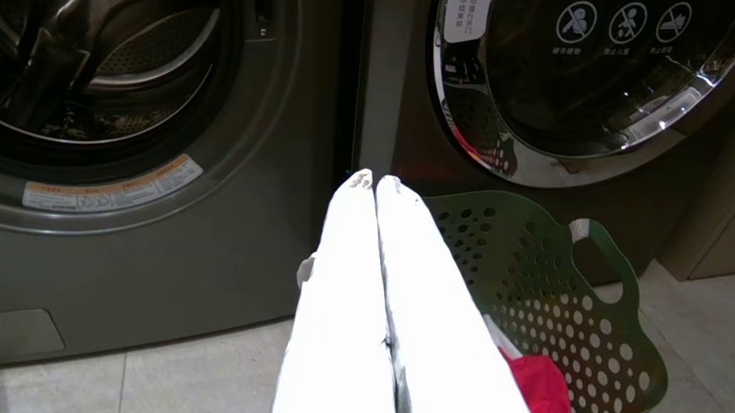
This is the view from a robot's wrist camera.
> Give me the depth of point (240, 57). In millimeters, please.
642 millimeters.
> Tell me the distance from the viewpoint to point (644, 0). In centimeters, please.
68.7 centimeters.
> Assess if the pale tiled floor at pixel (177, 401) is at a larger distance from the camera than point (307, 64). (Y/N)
Y.
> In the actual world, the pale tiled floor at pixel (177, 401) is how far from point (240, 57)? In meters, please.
0.551 meters.
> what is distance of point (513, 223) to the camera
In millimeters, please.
826 millimeters.
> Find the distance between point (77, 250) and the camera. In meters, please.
0.689 meters.
